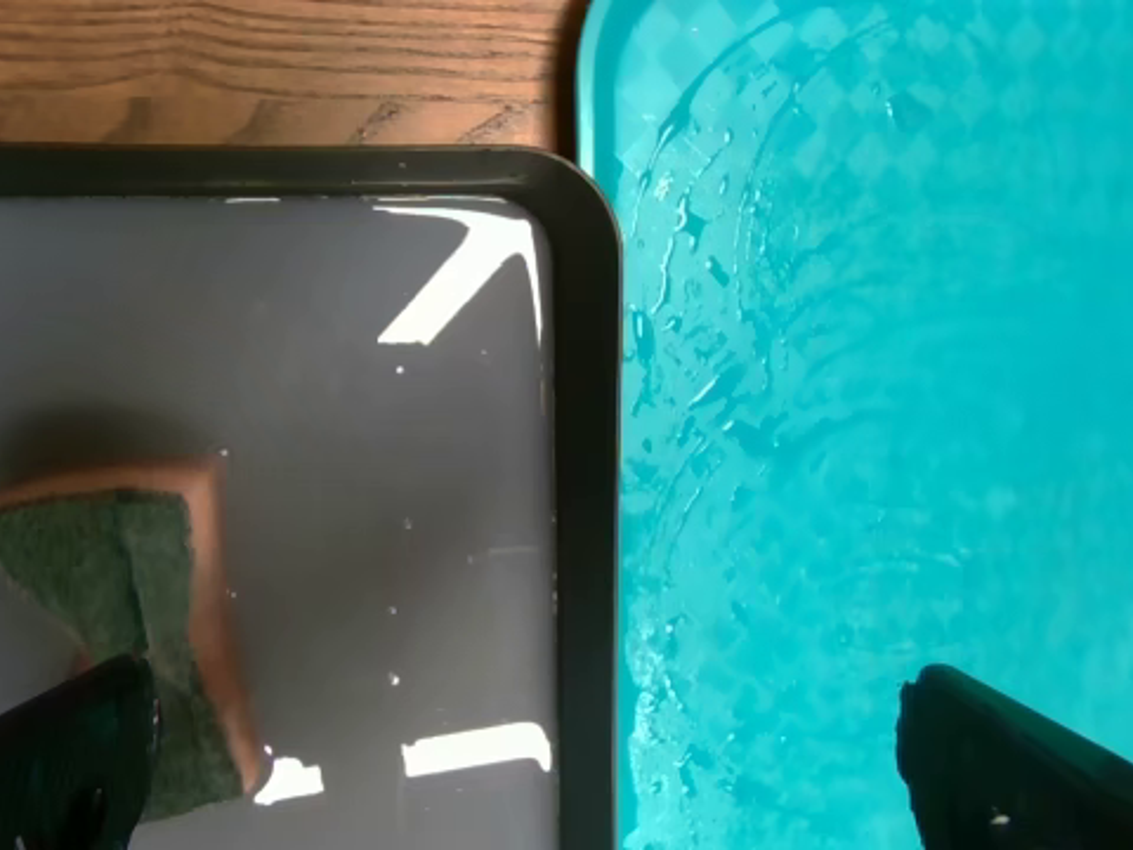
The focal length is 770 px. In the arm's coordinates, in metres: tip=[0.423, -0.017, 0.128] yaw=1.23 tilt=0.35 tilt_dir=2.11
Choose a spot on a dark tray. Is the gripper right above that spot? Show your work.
Dark tray: pixel (364, 426)
Where the gripper would land: (425, 463)
Gap right in the picture ~ -0.017 m
Gap up in the picture ~ 0.011 m
Picture right, in the arm's axes = (cos(yaw), sin(yaw)) = (cos(1.23), sin(1.23)) = (0.334, 0.942)
Picture up, in the arm's axes = (-sin(yaw), cos(yaw)) = (-0.942, 0.334)
Move = gap right * picture right + gap up * picture up = -0.017 * (0.334, 0.942) + 0.011 * (-0.942, 0.334) = (-0.016, -0.012) m
New position = tip + move = (0.423, -0.017) + (-0.016, -0.012) = (0.407, -0.029) m
Length of the move = sqrt((-0.016)**2 + (-0.012)**2) = 0.02000 m
Lined up (within 0.02 m)? 0.02000 >= 0.02, so no
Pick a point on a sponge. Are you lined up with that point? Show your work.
Sponge: pixel (128, 600)
Where the gripper would land: (425, 463)
Gap right in the picture ~ -0.074 m
Gap up in the picture ~ -0.025 m
Picture right, in the arm's axes = (cos(yaw), sin(yaw)) = (cos(1.23), sin(1.23)) = (0.334, 0.942)
Picture up, in the arm's axes = (-sin(yaw), cos(yaw)) = (-0.942, 0.334)
Move = gap right * picture right + gap up * picture up = -0.074 * (0.334, 0.942) + (-0.025) * (-0.942, 0.334) = (-0.001, -0.078) m
New position = tip + move = (0.423, -0.017) + (-0.001, -0.078) = (0.422, -0.095) m
Length of the move = sqrt((-0.001)**2 + (-0.078)**2) = 0.078 m
Lined up (within 0.02 m)? 0.078 >= 0.02, so no
